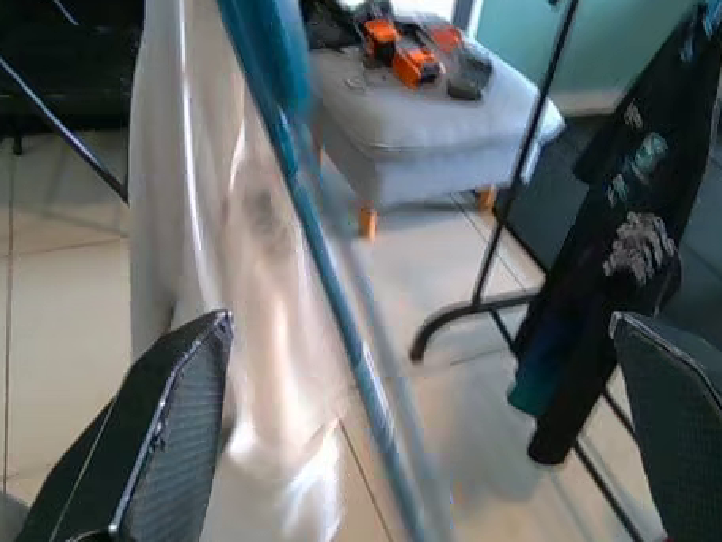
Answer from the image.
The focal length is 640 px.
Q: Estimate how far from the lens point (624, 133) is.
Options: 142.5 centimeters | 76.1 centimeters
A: 76.1 centimeters
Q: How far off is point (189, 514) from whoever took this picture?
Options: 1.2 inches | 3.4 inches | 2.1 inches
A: 3.4 inches
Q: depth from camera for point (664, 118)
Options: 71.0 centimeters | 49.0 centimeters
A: 71.0 centimeters
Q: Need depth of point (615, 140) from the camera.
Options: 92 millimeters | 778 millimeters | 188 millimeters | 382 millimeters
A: 778 millimeters
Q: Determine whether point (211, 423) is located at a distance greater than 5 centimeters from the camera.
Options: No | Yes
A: Yes
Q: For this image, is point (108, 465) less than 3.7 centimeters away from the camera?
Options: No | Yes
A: No
